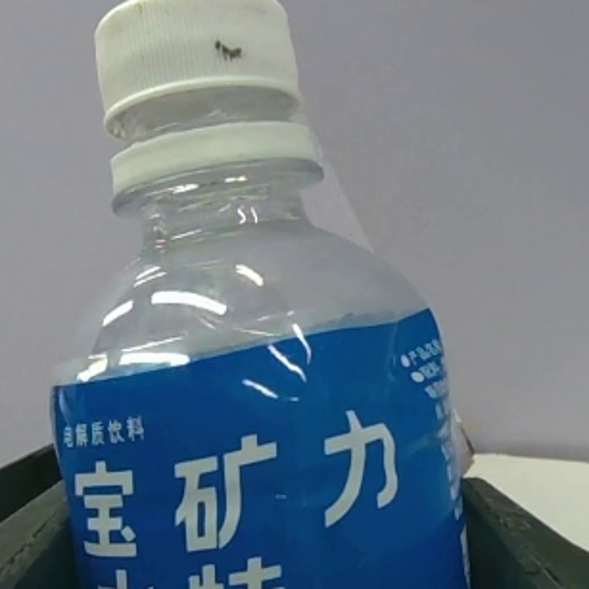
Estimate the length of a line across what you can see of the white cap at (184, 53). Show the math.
Real size ≈ 2.7 cm
Endpoints: (99, 70), (288, 34)
Size in the image = √((288 - 99)² + (70 - 34)²) = 192 px
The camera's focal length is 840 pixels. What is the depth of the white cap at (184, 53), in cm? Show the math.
Depth = focal length × real size / size in the image = 840 × 2.7 / 192 = 11.8 cm
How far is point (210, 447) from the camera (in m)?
0.10
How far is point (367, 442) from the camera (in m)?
0.10
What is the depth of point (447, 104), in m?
0.78
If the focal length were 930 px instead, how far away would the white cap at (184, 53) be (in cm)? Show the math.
Depth = focal length × real size / size in the image = 930 × 2.7 / 192 = 13.1 cm
